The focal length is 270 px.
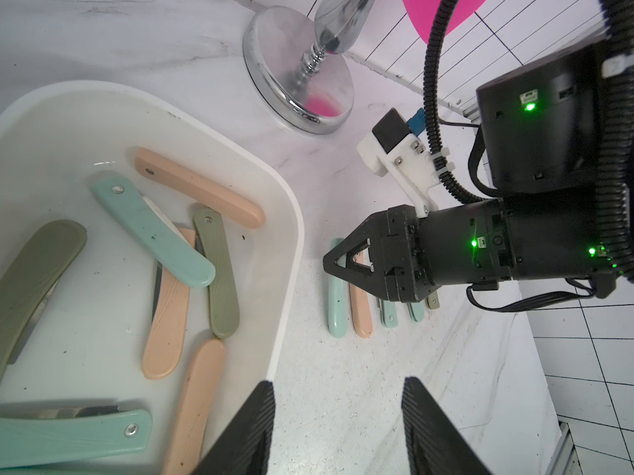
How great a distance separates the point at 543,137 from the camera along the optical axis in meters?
0.123

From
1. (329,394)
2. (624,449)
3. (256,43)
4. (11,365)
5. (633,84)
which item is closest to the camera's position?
(633,84)

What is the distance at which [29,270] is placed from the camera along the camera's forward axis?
15.6cm

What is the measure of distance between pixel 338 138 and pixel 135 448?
0.341m

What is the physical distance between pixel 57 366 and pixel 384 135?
0.844 feet

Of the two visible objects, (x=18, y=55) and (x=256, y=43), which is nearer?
(x=18, y=55)

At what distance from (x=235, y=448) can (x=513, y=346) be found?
63.5cm

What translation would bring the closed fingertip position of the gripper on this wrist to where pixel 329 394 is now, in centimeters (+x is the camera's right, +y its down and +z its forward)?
(0.8, 9.2, 16.3)

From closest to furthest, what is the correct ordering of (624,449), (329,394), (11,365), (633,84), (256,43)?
(633,84) → (11,365) → (329,394) → (256,43) → (624,449)

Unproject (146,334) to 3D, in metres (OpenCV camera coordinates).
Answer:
(-0.115, 0.062, 0.186)

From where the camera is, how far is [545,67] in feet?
0.384

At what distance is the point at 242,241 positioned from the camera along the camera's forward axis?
0.793ft

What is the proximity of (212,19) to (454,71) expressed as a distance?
508mm

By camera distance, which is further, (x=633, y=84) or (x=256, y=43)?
(x=256, y=43)

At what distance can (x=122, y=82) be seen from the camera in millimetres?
220

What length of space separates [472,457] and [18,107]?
0.694 ft

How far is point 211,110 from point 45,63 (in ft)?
0.359

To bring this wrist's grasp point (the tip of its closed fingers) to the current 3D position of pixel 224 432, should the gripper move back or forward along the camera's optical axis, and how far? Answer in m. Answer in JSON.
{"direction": "back", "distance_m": 0.025}

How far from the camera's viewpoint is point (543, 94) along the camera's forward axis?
0.118 metres

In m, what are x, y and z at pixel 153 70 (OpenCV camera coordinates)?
(-0.141, -0.135, 0.237)

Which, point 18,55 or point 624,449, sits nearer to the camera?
point 18,55

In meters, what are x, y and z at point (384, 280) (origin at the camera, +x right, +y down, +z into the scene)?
(0.052, 0.031, 0.201)

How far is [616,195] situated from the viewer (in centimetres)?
11.8

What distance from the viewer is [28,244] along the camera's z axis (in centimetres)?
15.9

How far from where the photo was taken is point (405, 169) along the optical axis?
209mm

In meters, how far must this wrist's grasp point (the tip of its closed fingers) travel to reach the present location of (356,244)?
0.142

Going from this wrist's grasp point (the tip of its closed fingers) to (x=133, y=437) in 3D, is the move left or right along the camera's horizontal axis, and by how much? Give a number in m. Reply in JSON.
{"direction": "left", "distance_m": 0.113}
